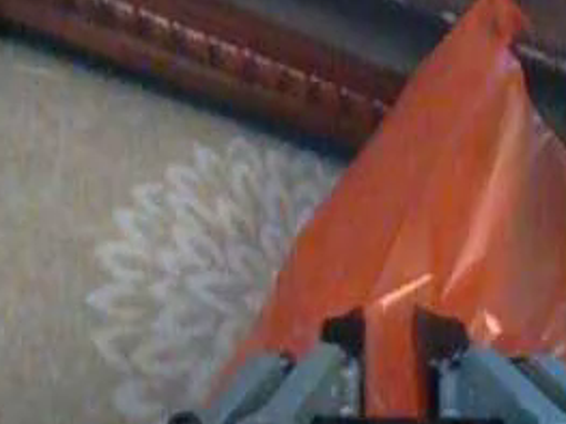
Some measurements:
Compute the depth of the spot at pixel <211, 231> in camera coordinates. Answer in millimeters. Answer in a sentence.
From the lens, the spot at pixel <211, 231> is about 796 mm away.

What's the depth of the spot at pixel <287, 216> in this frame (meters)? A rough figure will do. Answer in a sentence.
The estimated depth of the spot at pixel <287, 216> from the camera is 0.84 m.

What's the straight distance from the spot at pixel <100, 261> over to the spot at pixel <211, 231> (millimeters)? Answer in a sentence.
The distance from the spot at pixel <100, 261> to the spot at pixel <211, 231> is 124 mm.

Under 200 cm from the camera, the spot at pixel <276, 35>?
Yes.

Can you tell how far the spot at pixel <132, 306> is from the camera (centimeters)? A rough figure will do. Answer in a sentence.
Along the camera's viewing axis, the spot at pixel <132, 306> is 71 cm out.

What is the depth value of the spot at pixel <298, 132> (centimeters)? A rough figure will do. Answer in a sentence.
The distance between the lens and the spot at pixel <298, 132> is 93 cm.

